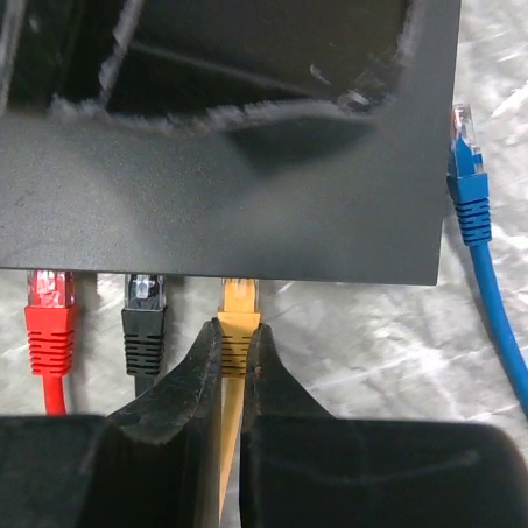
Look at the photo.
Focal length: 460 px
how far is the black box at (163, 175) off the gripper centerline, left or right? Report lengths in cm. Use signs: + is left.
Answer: +1.9
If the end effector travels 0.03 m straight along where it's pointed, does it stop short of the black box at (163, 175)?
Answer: no
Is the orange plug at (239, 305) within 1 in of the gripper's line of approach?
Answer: yes
